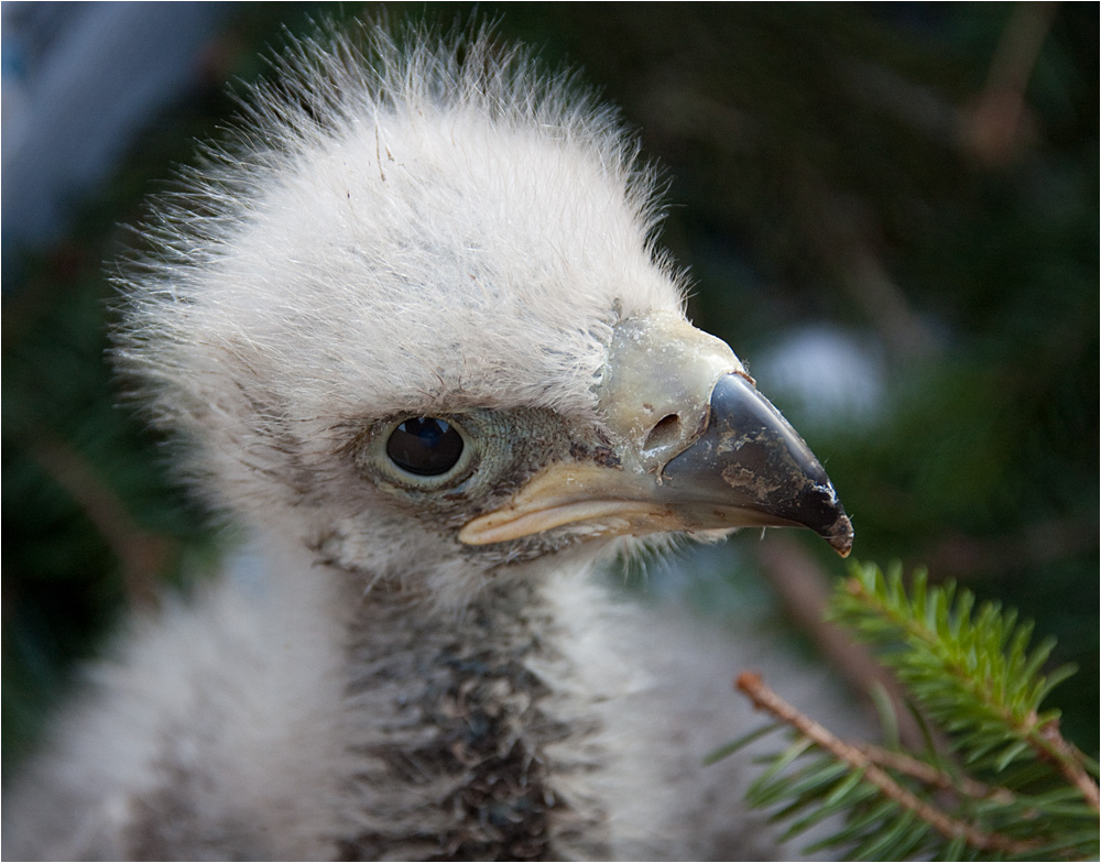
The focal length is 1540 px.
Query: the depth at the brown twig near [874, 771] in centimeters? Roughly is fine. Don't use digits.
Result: Twenty-one centimetres
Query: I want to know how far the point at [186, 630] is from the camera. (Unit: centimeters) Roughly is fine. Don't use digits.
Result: Thirty centimetres
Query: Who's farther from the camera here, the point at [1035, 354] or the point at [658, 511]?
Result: The point at [1035, 354]
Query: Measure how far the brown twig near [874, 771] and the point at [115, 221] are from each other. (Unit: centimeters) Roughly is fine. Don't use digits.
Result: Seventeen centimetres
